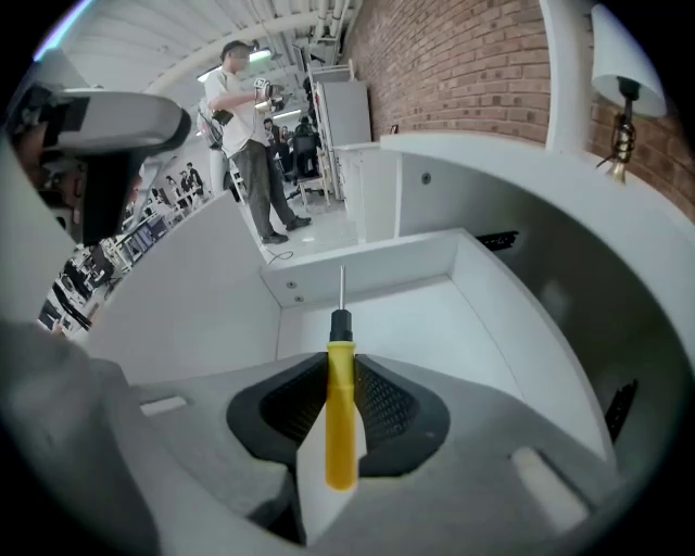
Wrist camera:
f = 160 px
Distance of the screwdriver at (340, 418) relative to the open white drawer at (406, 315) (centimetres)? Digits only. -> 16.5
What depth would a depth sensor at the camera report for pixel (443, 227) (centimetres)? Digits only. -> 22.3
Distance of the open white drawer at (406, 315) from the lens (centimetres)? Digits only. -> 22.2
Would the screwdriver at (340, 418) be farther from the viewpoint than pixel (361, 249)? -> no
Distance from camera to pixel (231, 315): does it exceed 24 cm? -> no
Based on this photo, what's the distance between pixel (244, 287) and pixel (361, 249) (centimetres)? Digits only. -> 15.1
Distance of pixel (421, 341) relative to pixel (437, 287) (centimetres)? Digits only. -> 9.6
